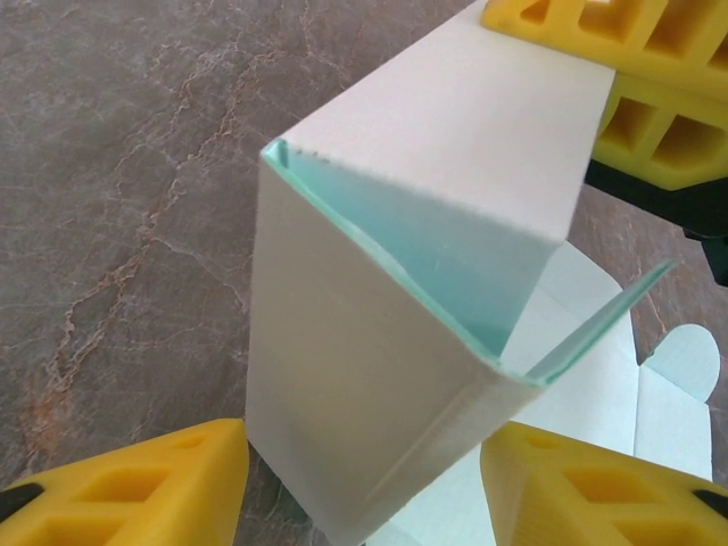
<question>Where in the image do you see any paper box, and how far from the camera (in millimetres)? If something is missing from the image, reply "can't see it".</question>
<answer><364, 375>, 67mm</answer>
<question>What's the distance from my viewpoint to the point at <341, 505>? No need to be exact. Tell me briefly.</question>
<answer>The depth of the point at <341, 505> is 101mm.</answer>
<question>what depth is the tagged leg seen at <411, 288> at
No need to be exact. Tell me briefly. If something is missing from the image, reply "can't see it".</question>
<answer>can't see it</answer>
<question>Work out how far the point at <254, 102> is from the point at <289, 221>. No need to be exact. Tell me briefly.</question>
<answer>The straight-line distance between the point at <254, 102> and the point at <289, 221> is 163mm.</answer>
